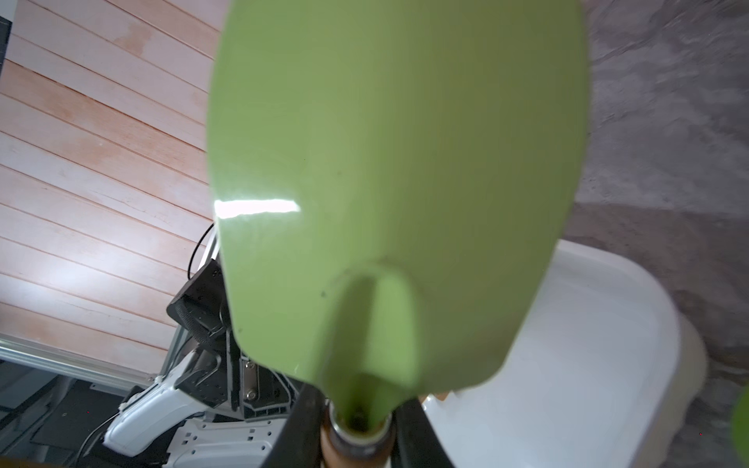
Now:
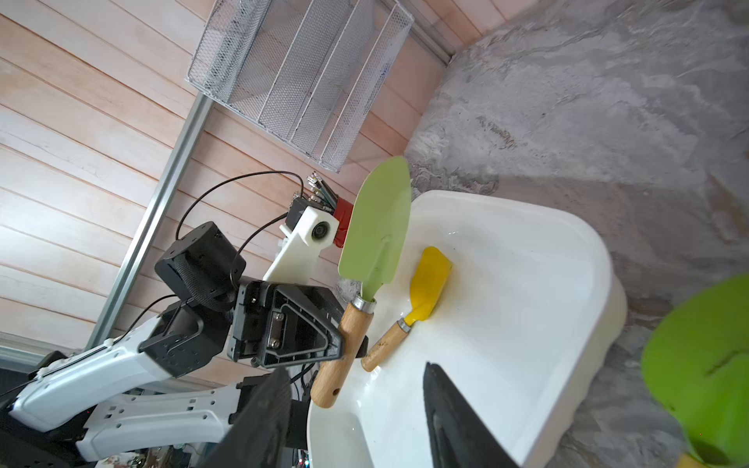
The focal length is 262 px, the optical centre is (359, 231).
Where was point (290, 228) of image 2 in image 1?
moved
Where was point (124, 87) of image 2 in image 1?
[185, 143]
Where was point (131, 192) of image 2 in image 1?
[192, 233]
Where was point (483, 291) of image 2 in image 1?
[535, 326]
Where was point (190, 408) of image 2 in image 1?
[250, 438]
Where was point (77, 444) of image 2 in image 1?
[163, 466]
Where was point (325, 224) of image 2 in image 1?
moved
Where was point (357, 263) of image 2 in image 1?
moved
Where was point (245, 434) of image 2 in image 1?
on the gripper
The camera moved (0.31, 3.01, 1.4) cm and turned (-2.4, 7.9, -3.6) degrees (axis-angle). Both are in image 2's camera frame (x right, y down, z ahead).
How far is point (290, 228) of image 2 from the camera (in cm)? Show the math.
Match in image 1: it moved, so can't triangulate
Depth by eye ≈ 26.0 cm
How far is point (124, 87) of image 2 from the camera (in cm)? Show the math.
Match in image 1: (185, 143)
Lens distortion: small, but non-square pixels can throw off triangulation
Depth by eye ≈ 52.2 cm
